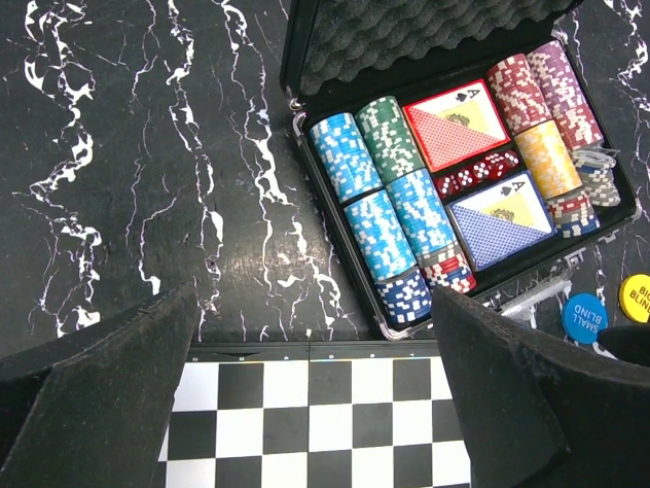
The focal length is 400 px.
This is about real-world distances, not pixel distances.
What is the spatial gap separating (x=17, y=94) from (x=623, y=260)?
1.967ft

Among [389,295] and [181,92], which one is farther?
[181,92]

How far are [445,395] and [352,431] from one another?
8.8cm

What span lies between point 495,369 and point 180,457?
0.283 m

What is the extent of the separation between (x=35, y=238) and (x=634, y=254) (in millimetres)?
577

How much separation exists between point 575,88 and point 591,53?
4.61 inches

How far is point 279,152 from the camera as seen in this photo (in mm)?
366

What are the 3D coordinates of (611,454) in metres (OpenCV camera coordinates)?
(0.044, 0.032, 0.062)

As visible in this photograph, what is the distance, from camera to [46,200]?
32.0cm

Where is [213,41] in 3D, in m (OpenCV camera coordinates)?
(-0.102, -0.185, 0.366)

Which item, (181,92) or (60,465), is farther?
(181,92)

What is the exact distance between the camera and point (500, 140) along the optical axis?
384mm

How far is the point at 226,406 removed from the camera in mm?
309

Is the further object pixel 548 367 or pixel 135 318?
pixel 135 318

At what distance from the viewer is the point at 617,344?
33.7 cm

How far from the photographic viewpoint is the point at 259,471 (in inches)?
12.15

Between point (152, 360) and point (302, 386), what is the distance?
0.230 m

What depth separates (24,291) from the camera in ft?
1.012

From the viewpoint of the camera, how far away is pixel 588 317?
406 millimetres

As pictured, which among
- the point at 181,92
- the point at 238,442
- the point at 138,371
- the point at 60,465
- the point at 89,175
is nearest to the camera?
the point at 60,465

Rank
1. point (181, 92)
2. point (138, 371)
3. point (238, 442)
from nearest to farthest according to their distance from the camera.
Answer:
point (138, 371), point (238, 442), point (181, 92)

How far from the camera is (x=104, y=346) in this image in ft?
0.284

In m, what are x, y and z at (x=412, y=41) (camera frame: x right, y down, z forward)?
(0.072, -0.166, 0.331)
